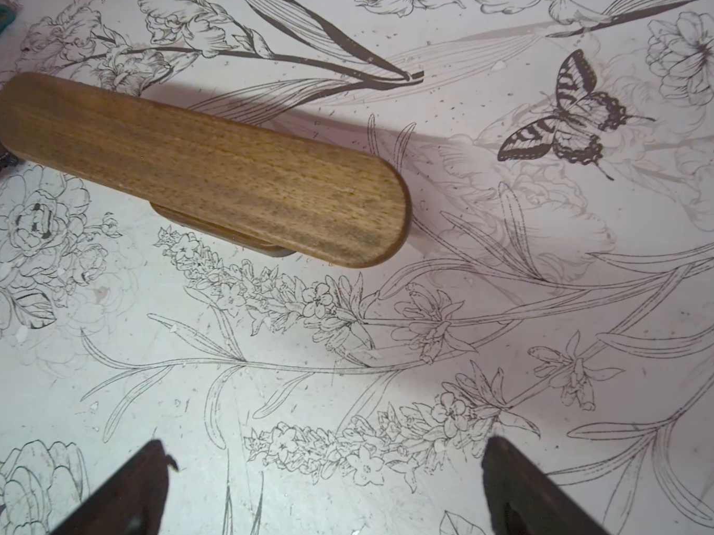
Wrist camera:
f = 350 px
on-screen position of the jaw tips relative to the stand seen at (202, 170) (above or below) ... below
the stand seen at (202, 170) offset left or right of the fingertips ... 6 centimetres to the left
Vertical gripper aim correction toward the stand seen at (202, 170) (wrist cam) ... up
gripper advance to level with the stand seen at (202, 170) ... 11 centimetres
